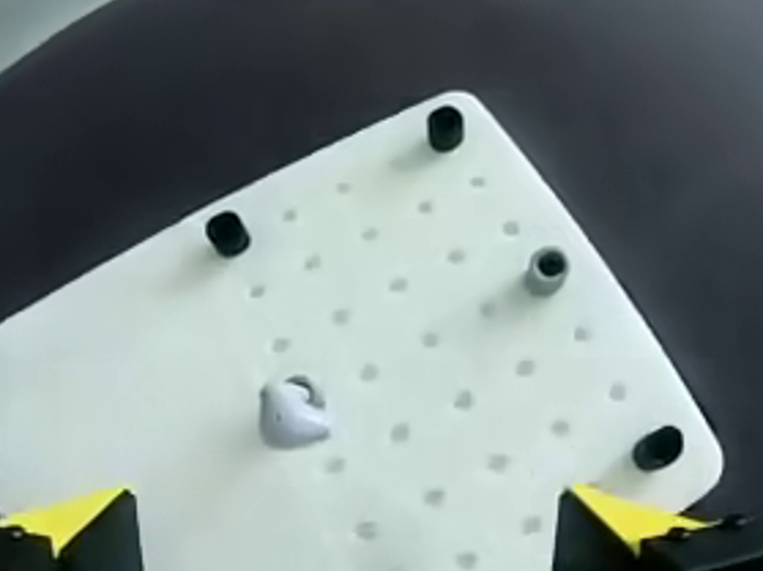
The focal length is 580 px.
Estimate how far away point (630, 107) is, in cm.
19.8
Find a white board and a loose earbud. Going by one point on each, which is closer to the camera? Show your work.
White board: pixel (469, 274), depth ~ 17.4 cm
Loose earbud: pixel (296, 411), depth ~ 13.0 cm
Compare the depths: 13.0 < 17.4
Answer: loose earbud
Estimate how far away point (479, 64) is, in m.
0.22
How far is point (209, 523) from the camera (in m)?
0.15
